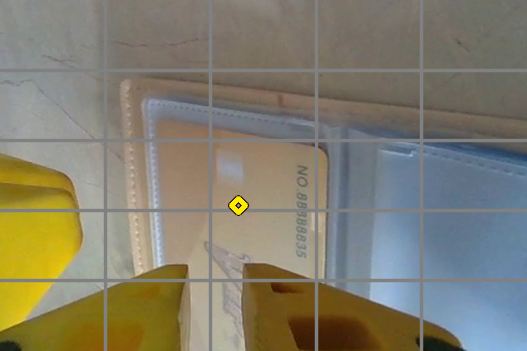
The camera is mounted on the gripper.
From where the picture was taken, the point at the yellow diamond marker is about 5.3 inches away.
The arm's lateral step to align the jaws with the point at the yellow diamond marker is 0.3 inches to the right.
